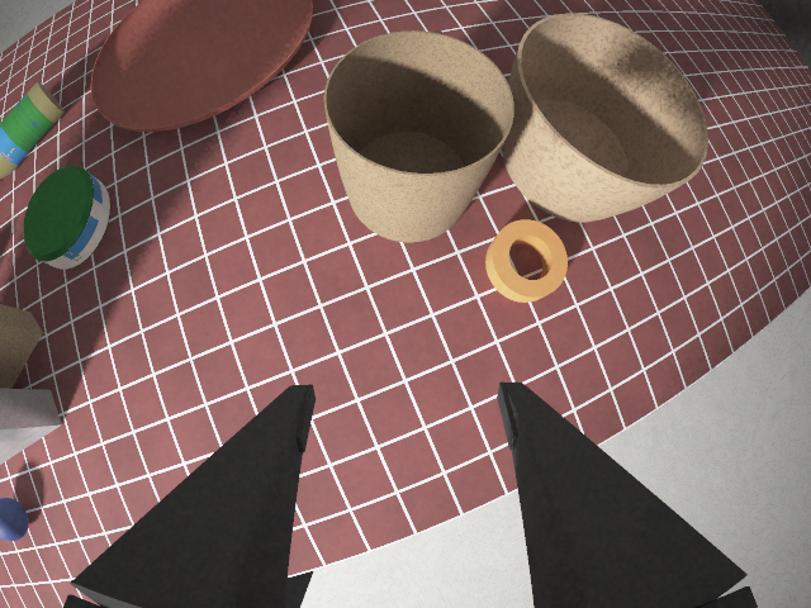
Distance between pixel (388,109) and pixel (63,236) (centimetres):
26.8 cm
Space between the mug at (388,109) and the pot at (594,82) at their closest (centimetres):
1.5 cm
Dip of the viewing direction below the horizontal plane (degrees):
79 deg
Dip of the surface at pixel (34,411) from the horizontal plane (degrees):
90 deg
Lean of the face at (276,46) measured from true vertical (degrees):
88 deg
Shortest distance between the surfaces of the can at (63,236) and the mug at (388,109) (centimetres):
20.1 cm
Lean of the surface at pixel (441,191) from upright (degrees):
1 deg
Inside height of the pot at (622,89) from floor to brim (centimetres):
9.1 cm
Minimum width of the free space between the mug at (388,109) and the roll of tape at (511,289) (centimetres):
2.8 cm
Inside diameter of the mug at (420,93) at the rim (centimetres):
9.6 cm
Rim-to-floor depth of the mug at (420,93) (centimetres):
10.3 cm
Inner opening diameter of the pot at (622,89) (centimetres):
14.0 cm
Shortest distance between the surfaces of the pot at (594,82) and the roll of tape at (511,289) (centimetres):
1.6 cm
